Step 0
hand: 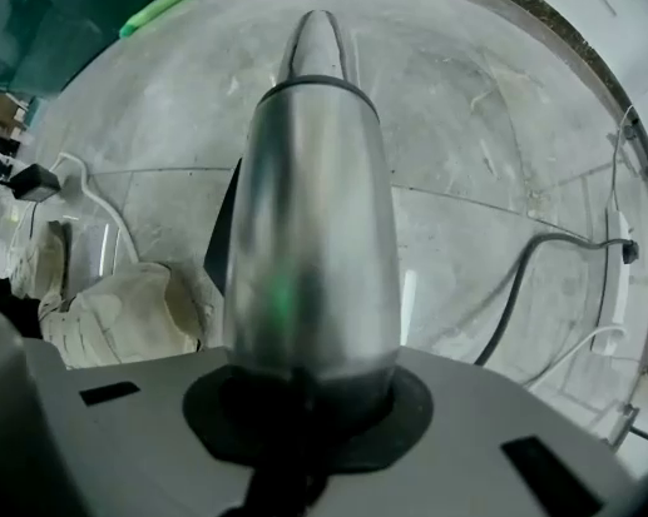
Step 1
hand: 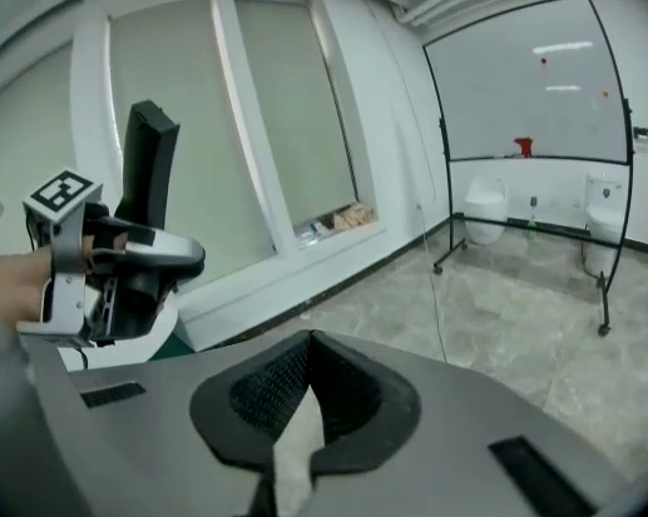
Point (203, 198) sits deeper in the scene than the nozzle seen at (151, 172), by 94.3 cm.
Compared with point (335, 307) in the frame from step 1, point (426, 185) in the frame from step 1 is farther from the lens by 47.7 cm.
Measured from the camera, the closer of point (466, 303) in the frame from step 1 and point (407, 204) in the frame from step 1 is point (466, 303) in the frame from step 1.
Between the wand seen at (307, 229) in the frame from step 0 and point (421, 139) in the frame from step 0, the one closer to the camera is the wand seen at (307, 229) in the frame from step 0.
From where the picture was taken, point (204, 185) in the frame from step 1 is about 103.6 cm away.
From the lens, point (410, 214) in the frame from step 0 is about 13.2 cm away.
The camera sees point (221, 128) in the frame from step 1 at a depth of 96.0 cm.
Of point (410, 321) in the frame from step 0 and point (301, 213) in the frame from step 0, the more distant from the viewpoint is point (410, 321) in the frame from step 0.
